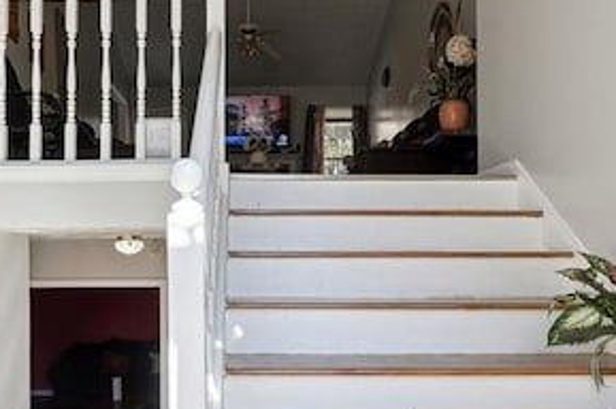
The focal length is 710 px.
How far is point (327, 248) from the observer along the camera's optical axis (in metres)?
2.79

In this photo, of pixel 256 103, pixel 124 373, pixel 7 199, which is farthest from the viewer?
pixel 256 103

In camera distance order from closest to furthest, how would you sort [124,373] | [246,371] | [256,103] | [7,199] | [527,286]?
[246,371] < [527,286] < [7,199] < [124,373] < [256,103]

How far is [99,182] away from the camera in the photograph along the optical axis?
10.5 ft

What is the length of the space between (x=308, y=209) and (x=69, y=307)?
19.2 ft

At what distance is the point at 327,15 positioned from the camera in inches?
332

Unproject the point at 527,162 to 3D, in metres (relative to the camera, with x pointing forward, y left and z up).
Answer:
(3.21, -0.94, 0.17)

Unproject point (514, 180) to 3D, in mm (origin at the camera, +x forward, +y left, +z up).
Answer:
(3227, -894, 95)

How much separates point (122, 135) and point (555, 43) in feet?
22.5

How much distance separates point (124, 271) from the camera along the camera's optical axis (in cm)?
442

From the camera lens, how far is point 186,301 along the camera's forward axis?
1.31m

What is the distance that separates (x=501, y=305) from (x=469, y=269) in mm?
270

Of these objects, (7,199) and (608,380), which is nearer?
(608,380)

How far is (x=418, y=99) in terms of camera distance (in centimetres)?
653

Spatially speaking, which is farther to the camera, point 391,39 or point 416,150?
point 391,39

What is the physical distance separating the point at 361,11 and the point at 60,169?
5715 millimetres

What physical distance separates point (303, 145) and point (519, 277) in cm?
729

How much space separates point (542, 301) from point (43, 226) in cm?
210

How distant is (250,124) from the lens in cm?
970

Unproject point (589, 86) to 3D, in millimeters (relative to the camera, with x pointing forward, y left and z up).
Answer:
(2668, -984, 405)

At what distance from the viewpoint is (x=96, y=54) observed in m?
8.25

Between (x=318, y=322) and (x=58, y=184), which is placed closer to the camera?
(x=318, y=322)

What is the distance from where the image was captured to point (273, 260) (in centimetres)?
252
